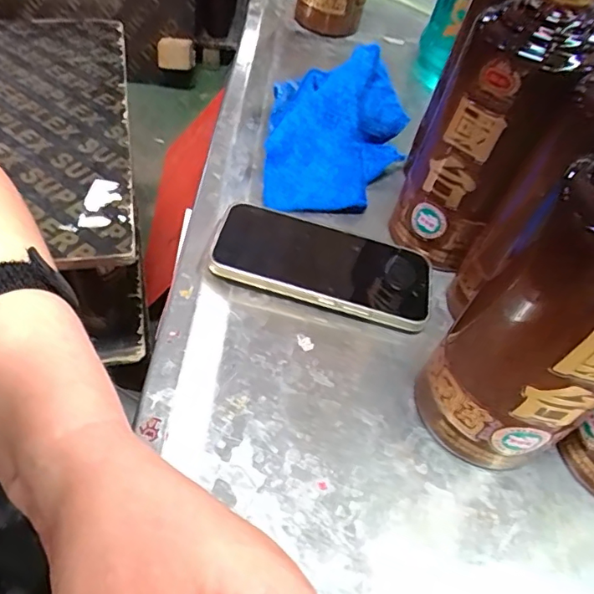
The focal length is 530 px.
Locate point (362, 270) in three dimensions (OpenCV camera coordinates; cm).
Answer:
(5.4, -2.1, 44.9)

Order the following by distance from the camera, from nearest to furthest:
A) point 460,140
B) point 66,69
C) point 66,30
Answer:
point 460,140 → point 66,69 → point 66,30

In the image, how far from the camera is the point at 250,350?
337 millimetres

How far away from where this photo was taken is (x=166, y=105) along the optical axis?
1724 mm

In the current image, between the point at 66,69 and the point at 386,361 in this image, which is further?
the point at 66,69

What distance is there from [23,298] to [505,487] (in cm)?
27.5

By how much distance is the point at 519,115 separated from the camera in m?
0.32

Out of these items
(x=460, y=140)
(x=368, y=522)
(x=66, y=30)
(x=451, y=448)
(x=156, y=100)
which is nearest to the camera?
(x=368, y=522)

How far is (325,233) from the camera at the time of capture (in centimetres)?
41.0

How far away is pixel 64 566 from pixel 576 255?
220 millimetres

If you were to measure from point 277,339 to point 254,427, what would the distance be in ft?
0.22

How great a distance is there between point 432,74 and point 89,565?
0.63 meters

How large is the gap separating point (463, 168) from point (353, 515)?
8.97 inches

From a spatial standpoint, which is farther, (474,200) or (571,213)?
(474,200)

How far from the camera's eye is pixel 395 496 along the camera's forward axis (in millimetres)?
289

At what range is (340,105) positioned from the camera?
0.47 meters

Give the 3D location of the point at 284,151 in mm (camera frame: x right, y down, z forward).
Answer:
(-11, -124, 460)

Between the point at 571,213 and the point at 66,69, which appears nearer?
the point at 571,213

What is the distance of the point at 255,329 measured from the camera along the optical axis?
34.9cm

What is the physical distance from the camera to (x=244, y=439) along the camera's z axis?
29.6 cm

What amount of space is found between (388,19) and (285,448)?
2.187ft

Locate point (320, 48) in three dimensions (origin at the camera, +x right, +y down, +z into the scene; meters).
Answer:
(0.025, -0.291, 0.642)

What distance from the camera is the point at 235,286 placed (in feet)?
1.21
